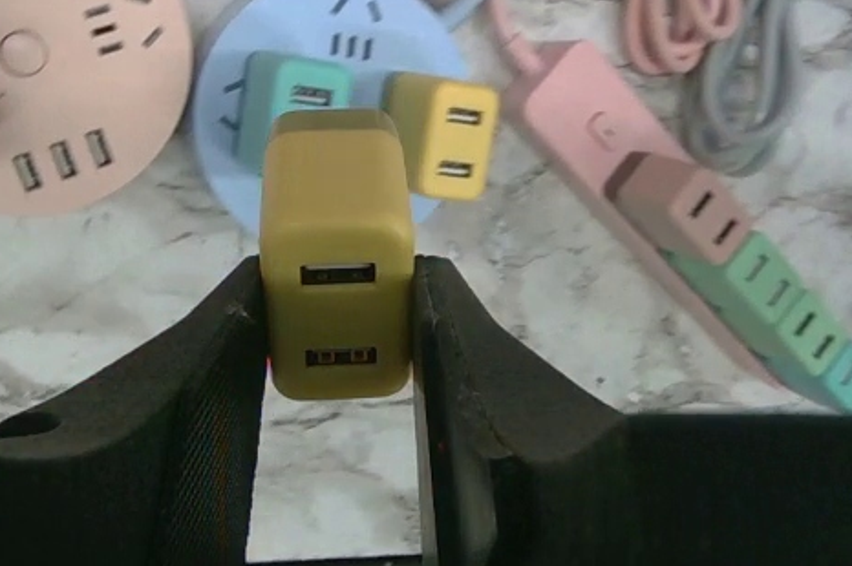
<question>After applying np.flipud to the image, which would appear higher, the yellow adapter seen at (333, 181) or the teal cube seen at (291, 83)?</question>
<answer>the yellow adapter</answer>
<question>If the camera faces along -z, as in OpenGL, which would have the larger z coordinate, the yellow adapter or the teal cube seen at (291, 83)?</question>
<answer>the yellow adapter</answer>
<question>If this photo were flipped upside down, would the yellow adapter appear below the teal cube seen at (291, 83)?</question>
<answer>no</answer>
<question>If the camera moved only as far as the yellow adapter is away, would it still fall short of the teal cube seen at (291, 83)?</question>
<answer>yes</answer>
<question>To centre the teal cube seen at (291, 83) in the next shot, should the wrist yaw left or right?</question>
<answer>left</answer>
